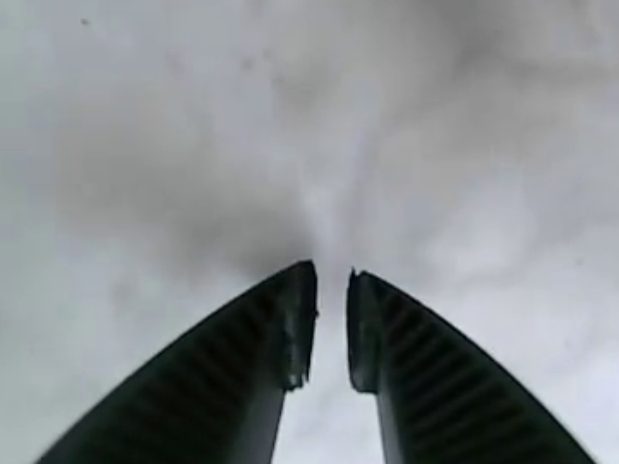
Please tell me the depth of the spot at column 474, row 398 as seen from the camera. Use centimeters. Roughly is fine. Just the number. 10
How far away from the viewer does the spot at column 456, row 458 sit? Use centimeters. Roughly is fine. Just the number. 9
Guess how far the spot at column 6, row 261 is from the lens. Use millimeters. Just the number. 134
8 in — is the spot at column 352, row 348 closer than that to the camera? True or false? True
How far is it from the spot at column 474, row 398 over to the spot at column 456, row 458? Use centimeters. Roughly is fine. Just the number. 1
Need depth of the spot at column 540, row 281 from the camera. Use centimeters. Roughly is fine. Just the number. 13
